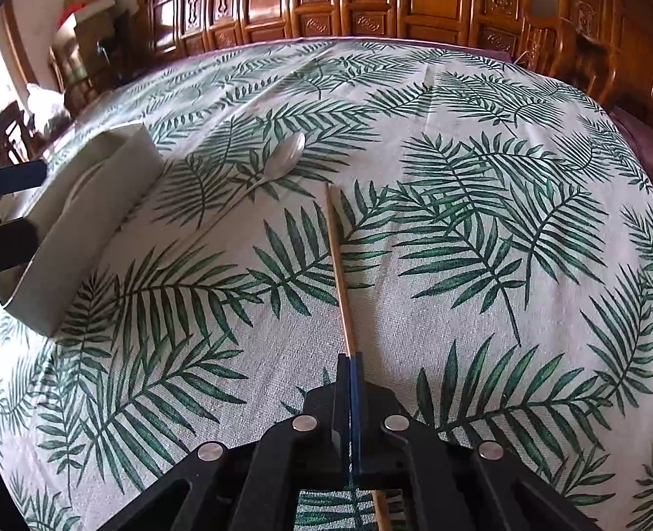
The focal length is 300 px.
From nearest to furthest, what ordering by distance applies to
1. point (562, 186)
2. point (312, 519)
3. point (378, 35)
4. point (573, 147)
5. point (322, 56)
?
point (312, 519) → point (562, 186) → point (573, 147) → point (322, 56) → point (378, 35)

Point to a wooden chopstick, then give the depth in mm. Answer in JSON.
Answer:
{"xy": [339, 264], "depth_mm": 162}

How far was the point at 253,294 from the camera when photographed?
16.1 centimetres

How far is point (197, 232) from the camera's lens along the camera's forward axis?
0.195m

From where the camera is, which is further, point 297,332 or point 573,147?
point 573,147

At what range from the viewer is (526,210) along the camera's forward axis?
17.3cm

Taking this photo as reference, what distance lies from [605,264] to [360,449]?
0.204 metres

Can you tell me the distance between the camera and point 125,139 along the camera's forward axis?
0.250 metres

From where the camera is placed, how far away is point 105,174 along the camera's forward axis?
0.623ft

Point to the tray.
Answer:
(84,215)

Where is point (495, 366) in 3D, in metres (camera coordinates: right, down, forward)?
(0.080, 0.047, 0.120)

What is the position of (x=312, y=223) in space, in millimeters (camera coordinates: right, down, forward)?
(-9, -26, 185)

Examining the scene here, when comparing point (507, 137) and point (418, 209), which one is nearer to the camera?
point (418, 209)

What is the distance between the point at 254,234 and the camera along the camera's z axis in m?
0.185

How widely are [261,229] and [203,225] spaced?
4.7 cm

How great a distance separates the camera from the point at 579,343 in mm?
116

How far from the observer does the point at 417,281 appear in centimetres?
15.2

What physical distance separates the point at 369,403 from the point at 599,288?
0.552 ft

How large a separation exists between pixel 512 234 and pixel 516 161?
90mm
